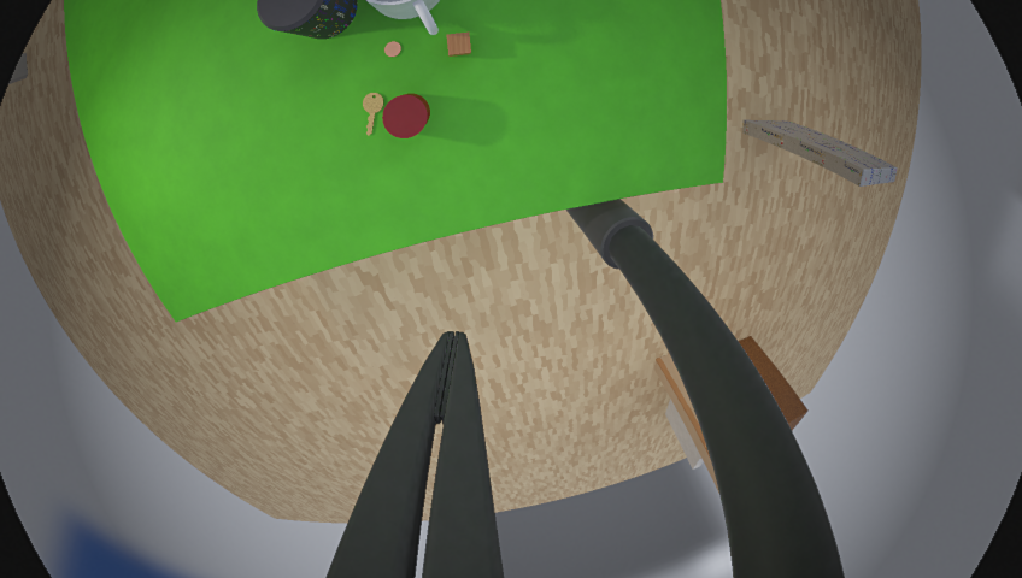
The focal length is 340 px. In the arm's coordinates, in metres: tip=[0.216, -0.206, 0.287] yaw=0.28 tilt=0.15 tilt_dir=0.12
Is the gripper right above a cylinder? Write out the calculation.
Cylinder: at (406, 116)
Where the gripper would land: (454, 154)
Error right in the image ≈ -0.049 m
Error up in the image ≈ 0.058 m
Image right, in the arm's axes = (cos(yaw), sin(yaw)) = (cos(0.28), sin(0.28)) = (0.961, 0.276)
Image up, in the arm's axes = (-sin(yaw), cos(yaw)) = (-0.276, 0.961)
Move = error right · image right + error up · image up = -0.049 · (0.961, 0.276) + 0.058 · (-0.276, 0.961) = (-0.063, 0.042) m
Goal = tip + move = (0.216, -0.206) + (-0.063, 0.042) = (0.153, -0.164) m
Distance to move = √((-0.063)² + 0.042²) = 0.076 m
Lined up (within 0.02 m)? 0.076 ≥ 0.02, so no
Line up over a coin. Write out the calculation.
Coin: at (392, 48)
Where the gripper would land: (454, 154)
Error right in the image ≈ -0.068 m
Error up in the image ≈ 0.139 m
Image right, in the arm's axes = (cos(yaw), sin(yaw)) = (cos(0.28), sin(0.28)) = (0.961, 0.276)
Image up, in the arm's axes = (-sin(yaw), cos(yaw)) = (-0.276, 0.961)
Move = error right · image right + error up · image up = -0.068 · (0.961, 0.276) + 0.139 · (-0.276, 0.961) = (-0.104, 0.115) m
Goal = tip + move = (0.216, -0.206) + (-0.104, 0.115) = (0.112, -0.091) m
Distance to move = √((-0.104)² + 0.115²) = 0.155 m
Lined up before the move (within 0.02 m)? 0.155 ≥ 0.02, so no
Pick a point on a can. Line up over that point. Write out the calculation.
Can: at (307, 16)
Where the gripper would land: (454, 154)
Error right in the image ≈ -0.126 m
Error up in the image ≈ 0.174 m
Image right, in the arm's axes = (cos(yaw), sin(yaw)) = (cos(0.28), sin(0.28)) = (0.961, 0.276)
Image up, in the arm's axes = (-sin(yaw), cos(yaw)) = (-0.276, 0.961)
Move = error right · image right + error up · image up = -0.126 · (0.961, 0.276) + 0.174 · (-0.276, 0.961) = (-0.169, 0.132) m
Goal = tip + move = (0.216, -0.206) + (-0.169, 0.132) = (0.047, -0.074) m
Distance to move = √((-0.169)² + 0.132²) = 0.214 m
Lined up before the move (within 0.02 m)? 0.214 ≥ 0.02, so no
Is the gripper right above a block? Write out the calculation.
Block: at (458, 43)
Where the gripper would land: (454, 154)
Error right in the image ≈ 0.008 m
Error up in the image ≈ 0.136 m
Image right, in the arm's axes = (cos(yaw), sin(yaw)) = (cos(0.28), sin(0.28)) = (0.961, 0.276)
Image up, in the arm's axes = (-sin(yaw), cos(yaw)) = (-0.276, 0.961)
Move = error right · image right + error up · image up = 0.008 · (0.961, 0.276) + 0.136 · (-0.276, 0.961) = (-0.030, 0.133) m
Goal = tip + move = (0.216, -0.206) + (-0.030, 0.133) = (0.186, -0.073) m
Distance to move = √((-0.030)² + 0.133²) = 0.136 m
Lined up (within 0.02 m)? 0.136 ≥ 0.02, so no
